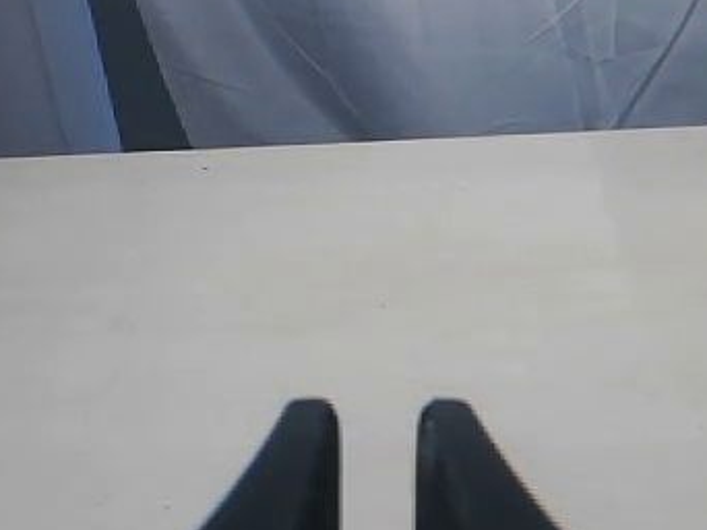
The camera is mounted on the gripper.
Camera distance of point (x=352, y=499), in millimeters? Roughly 401 millimeters.
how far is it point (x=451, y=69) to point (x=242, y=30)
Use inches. Roughly 7.5 inches.
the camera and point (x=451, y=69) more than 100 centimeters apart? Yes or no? No.
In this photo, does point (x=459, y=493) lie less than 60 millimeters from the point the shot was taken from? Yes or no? No.
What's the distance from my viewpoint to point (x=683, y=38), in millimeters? Roughly 780 millimeters.
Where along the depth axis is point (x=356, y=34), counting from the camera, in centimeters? Roughly 85.3 centimeters.
